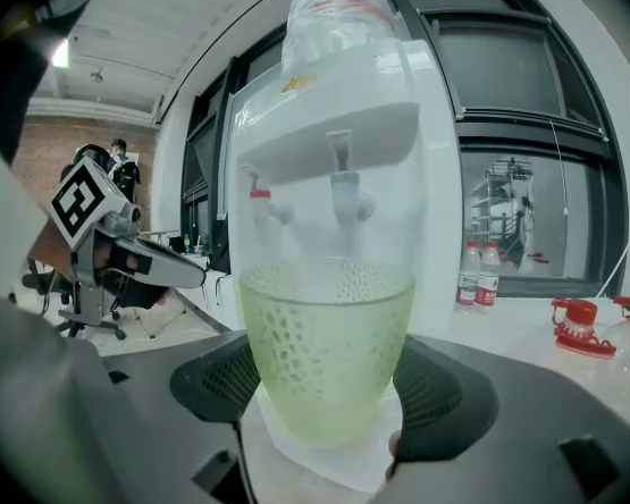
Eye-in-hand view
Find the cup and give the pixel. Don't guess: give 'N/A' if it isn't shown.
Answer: (328,352)
